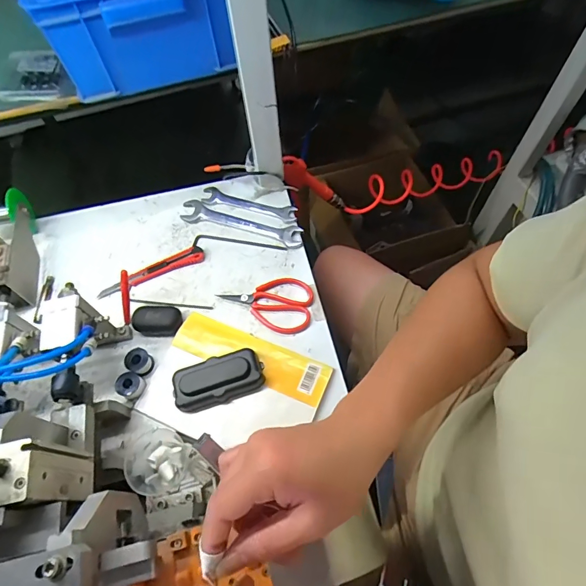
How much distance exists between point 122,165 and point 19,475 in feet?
3.766

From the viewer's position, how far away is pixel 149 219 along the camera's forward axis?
61.9 cm

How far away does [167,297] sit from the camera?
55.2cm

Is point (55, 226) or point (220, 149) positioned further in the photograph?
point (220, 149)

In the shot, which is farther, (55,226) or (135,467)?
(55,226)

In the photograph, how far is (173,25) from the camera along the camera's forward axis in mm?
492

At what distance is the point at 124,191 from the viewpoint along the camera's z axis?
1.301 m

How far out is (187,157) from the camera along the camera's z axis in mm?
1168

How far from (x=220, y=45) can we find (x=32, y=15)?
0.705 ft

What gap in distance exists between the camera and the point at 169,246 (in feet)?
1.958

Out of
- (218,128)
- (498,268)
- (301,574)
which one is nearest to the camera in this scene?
(301,574)

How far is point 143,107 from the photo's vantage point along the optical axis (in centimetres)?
107.7

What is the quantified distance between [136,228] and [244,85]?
27.2 cm

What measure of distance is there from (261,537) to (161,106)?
1092 millimetres

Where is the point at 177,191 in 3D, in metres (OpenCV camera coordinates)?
(-0.186, -0.164, 0.642)

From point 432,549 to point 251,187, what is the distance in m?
0.527

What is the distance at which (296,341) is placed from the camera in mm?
513

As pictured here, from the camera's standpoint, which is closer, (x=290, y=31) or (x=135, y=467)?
(x=135, y=467)

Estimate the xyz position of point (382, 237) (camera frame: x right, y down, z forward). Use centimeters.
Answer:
(28.0, -17.4, 123.7)

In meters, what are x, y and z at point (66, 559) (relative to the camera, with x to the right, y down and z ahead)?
(-0.135, 0.159, 0.236)

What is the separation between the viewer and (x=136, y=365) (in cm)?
49.1

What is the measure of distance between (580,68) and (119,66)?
746 mm

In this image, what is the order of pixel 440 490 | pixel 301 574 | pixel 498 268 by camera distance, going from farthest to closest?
pixel 440 490
pixel 498 268
pixel 301 574
